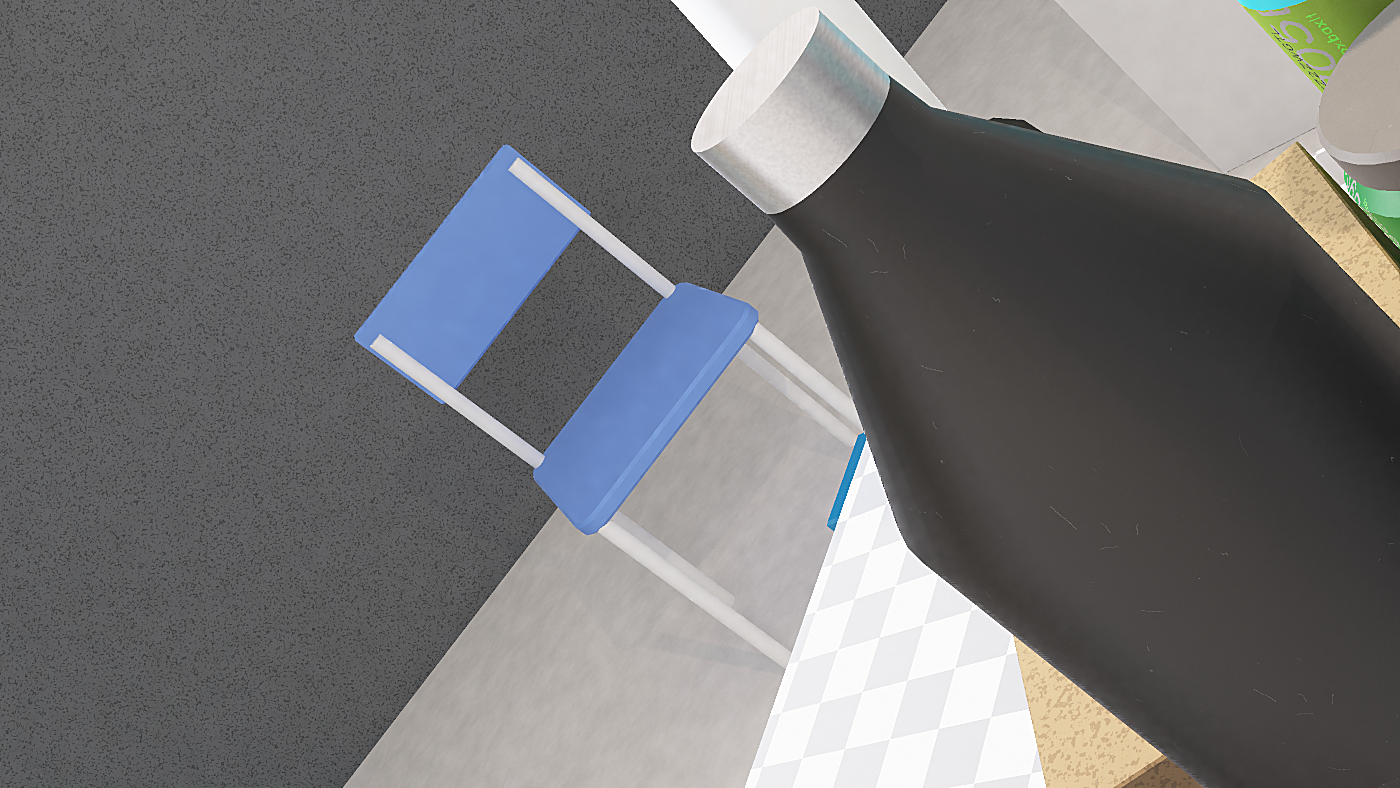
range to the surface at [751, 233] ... 397.5cm.
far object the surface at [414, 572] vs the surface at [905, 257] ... The surface at [414, 572].
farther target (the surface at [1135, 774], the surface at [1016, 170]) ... The surface at [1135, 774].
